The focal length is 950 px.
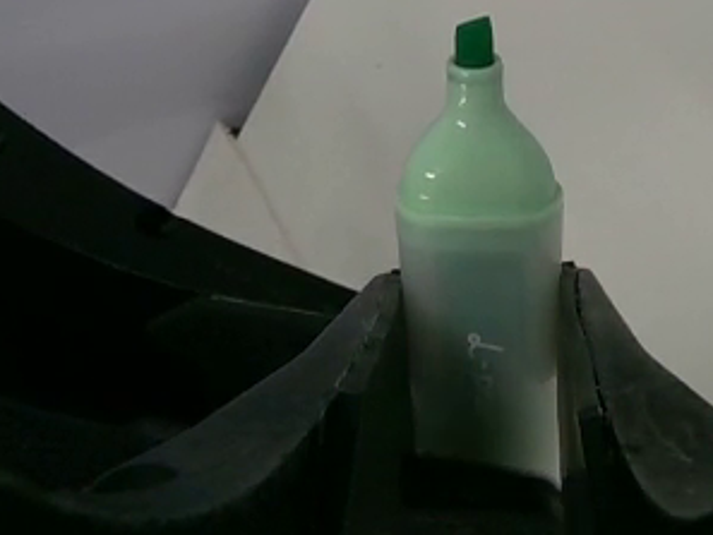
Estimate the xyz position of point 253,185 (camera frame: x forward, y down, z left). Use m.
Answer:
(0.676, -0.057, 0.070)

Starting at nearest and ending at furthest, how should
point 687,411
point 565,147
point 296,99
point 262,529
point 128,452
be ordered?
point 262,529 → point 687,411 → point 128,452 → point 565,147 → point 296,99

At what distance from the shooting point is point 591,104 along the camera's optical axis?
424mm

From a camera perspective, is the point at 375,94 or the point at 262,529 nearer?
the point at 262,529

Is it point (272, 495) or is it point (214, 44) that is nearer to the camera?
point (272, 495)

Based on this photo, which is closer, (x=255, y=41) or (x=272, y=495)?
(x=272, y=495)

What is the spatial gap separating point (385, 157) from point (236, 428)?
18.56 inches

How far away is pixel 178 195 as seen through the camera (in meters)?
0.77

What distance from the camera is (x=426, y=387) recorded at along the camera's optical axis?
146mm

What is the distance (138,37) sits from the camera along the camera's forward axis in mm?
652

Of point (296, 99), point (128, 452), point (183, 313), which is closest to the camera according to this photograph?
point (128, 452)

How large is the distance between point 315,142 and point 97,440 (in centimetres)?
48.4

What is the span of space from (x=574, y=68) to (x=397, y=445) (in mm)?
349

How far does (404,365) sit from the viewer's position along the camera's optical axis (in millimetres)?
130

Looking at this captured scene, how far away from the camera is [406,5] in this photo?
21.78 inches

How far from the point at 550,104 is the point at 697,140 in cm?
9.1

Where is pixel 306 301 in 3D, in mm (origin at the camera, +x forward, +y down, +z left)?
(170, 6, 8)

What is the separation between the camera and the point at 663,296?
38.0 cm

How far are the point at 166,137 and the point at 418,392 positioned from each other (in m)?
0.60

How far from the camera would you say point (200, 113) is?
713mm

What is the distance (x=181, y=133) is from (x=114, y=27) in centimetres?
10.2

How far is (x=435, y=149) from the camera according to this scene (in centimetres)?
13.1

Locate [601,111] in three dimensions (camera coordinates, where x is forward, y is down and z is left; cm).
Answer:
(42.0, -7.1, -11.1)
